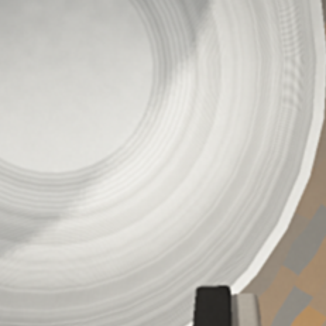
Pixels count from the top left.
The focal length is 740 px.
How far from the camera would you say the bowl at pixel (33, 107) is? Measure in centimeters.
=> 29 cm
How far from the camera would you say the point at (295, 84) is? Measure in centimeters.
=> 23 cm
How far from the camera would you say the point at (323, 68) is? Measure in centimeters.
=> 21 cm
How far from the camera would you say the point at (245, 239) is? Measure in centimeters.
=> 24 cm
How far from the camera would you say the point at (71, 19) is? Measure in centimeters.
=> 28 cm
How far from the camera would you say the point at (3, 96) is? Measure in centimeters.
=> 29 cm
